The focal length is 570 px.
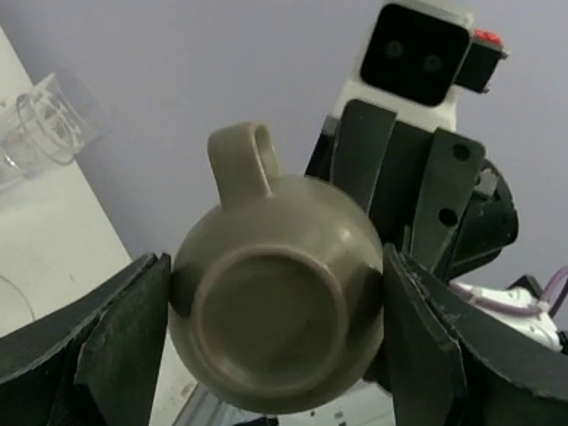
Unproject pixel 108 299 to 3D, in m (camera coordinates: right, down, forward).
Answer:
(-0.032, 0.016, 0.106)

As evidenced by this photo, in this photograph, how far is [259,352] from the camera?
13.9 centimetres

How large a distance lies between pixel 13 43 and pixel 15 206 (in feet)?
1.15

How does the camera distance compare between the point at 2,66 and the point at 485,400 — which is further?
the point at 2,66

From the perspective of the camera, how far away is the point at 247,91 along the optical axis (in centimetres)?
82.4

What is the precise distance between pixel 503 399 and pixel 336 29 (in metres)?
0.79

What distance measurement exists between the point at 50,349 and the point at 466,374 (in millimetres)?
58

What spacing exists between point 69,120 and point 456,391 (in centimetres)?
56.6

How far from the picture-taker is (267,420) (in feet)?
1.87

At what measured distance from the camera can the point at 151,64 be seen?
0.83 metres

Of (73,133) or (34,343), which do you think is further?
(73,133)

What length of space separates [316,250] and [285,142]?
700mm

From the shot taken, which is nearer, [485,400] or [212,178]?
[485,400]

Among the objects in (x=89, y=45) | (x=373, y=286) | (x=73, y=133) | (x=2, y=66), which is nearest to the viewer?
(x=373, y=286)

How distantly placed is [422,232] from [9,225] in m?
0.53

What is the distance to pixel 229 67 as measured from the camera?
0.82 metres

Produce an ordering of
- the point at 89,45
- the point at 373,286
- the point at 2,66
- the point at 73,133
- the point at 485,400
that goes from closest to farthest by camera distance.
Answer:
1. the point at 485,400
2. the point at 373,286
3. the point at 73,133
4. the point at 2,66
5. the point at 89,45

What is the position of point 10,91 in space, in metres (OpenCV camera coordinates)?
(-0.356, -0.159, 0.745)

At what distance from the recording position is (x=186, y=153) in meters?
0.84

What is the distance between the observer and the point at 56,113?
0.57m

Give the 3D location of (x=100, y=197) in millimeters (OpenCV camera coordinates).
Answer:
(-275, -23, 861)

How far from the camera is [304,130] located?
2.684 ft

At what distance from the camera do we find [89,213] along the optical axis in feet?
2.55
